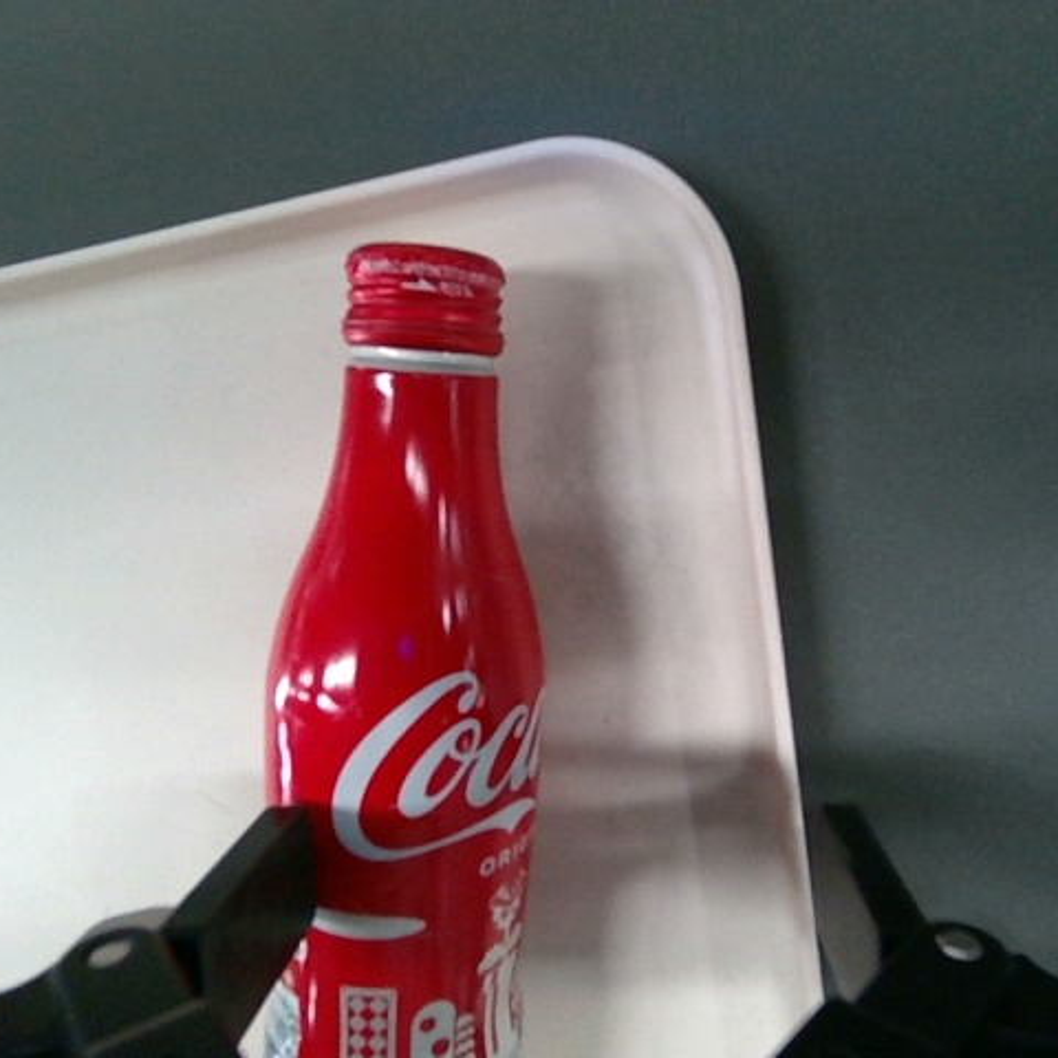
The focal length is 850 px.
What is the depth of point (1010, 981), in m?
0.091
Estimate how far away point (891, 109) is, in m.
0.155
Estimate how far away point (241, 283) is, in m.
0.185
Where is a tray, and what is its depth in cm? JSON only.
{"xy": [93, 552], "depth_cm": 20.0}
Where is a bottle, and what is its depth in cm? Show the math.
Pixel: (413, 660)
Endpoints: (274, 650), (541, 650)
Size in pixels = 541 - 274 = 267 px
Real size ≈ 4.6 cm
Distance from the camera = focal length × real size / size in pixels = 850 × 4.6 / 267 = 14.6 cm
